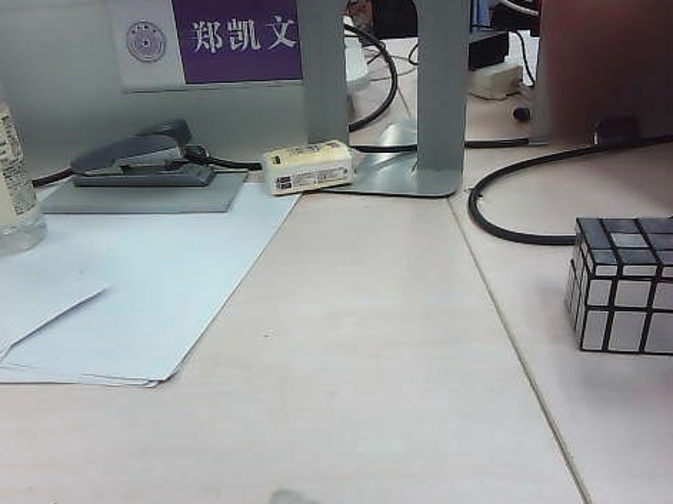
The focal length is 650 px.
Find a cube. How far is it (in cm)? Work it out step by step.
Position in the image: (640, 273)
Edges: (634, 353), (641, 219)
Size in the image = √((641 - 634)² + (353 - 219)²) = 134 px
True size ≈ 7.7 cm
Distance from the camera = focal length · true size / size in the image = 650 · 7.7 / 134 = 37.4 cm
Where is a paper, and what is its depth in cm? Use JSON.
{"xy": [173, 267], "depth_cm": 48.7}
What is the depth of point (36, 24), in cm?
60.7
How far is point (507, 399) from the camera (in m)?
0.340
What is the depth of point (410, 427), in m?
0.326
